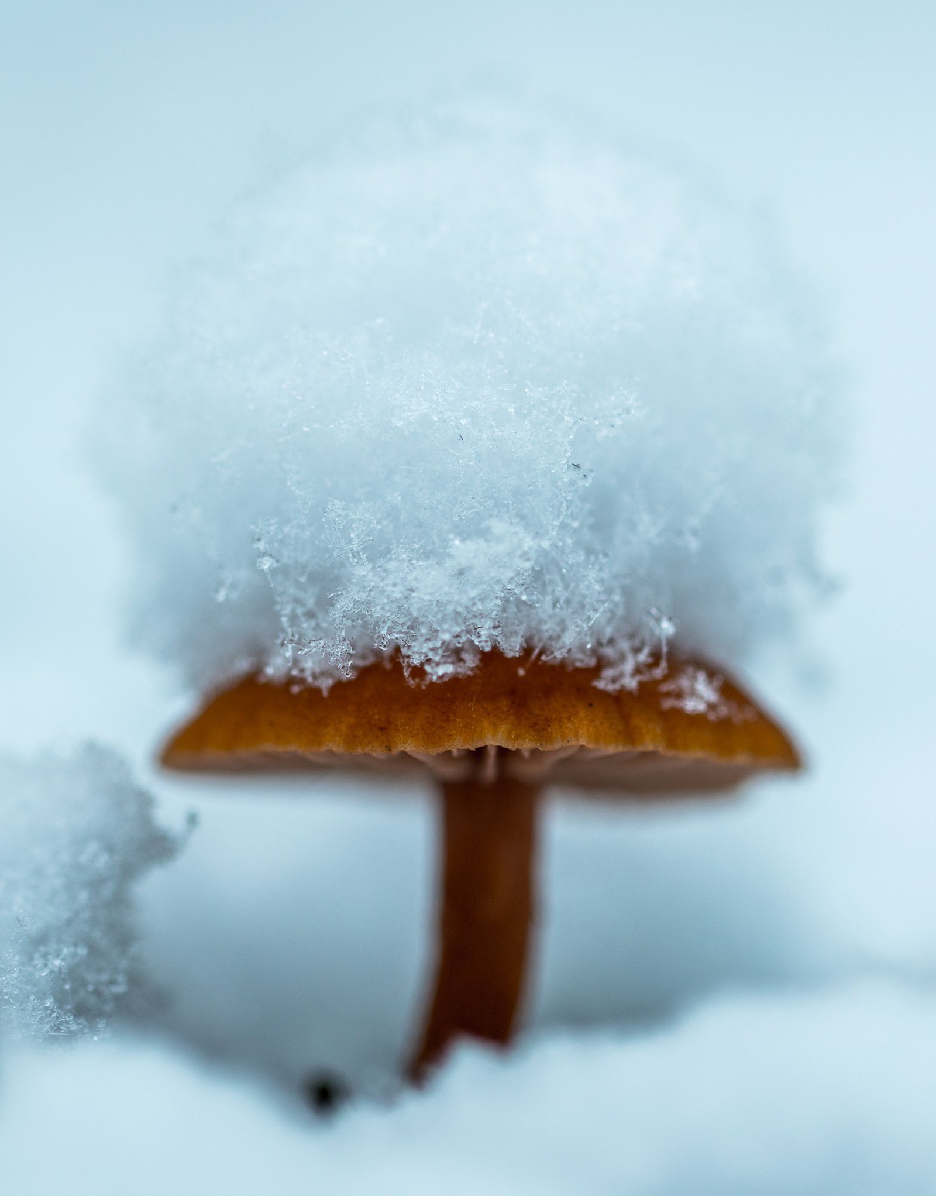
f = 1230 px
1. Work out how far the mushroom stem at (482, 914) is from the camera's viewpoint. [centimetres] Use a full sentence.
The range from the camera to the mushroom stem at (482, 914) is 6.1 centimetres.
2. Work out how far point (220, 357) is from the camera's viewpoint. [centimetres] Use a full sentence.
The range from the camera to point (220, 357) is 4.8 centimetres.
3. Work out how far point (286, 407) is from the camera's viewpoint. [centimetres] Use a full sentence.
The range from the camera to point (286, 407) is 4.6 centimetres.
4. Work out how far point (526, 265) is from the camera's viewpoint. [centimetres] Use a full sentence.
The range from the camera to point (526, 265) is 4.6 centimetres.
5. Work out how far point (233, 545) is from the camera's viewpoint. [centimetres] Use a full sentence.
The range from the camera to point (233, 545) is 4.9 centimetres.
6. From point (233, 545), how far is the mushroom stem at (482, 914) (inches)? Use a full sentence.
As the crow flies, point (233, 545) to the mushroom stem at (482, 914) is 0.9 inches.
